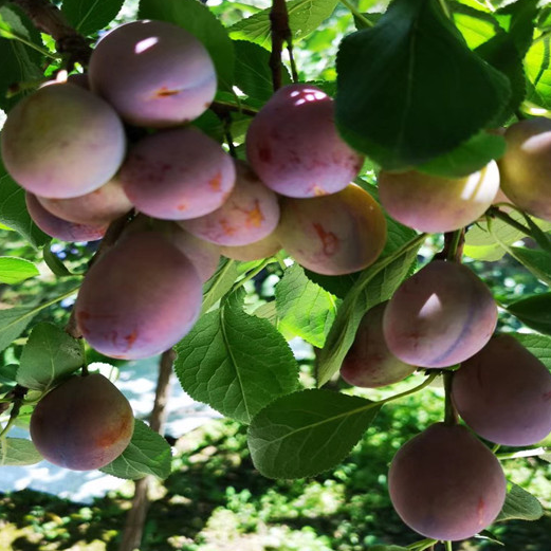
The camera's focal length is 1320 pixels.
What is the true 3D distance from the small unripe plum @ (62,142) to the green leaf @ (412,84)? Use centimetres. Around 10.3 cm.
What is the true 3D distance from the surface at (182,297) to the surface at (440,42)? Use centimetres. Around 10.9 cm.
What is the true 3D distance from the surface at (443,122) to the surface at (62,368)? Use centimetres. Around 22.3 cm.
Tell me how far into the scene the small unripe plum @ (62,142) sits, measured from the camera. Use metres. Around 0.377 m.
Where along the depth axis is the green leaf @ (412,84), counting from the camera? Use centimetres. Around 38.6 cm.
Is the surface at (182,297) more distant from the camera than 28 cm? Yes.
